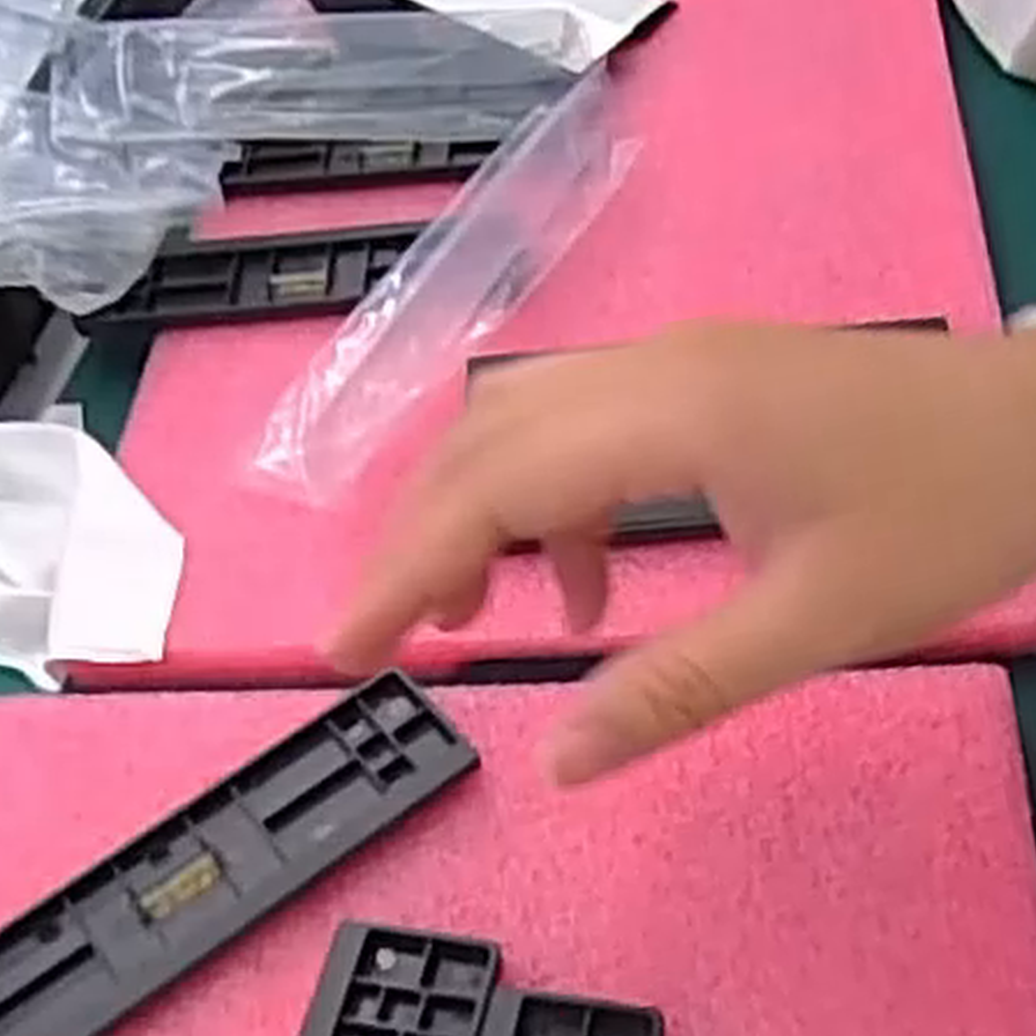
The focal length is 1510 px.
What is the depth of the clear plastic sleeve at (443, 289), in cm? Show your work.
Edges: (616, 90), (262, 487)
True size ~ 18.8 cm
Size in the image = sqrt((616 - 262)**2 + (487 - 90)**2) = 532 px
Distance = focal length * true size / size in the image = 1510 * 18.8 / 532 = 53.4 cm
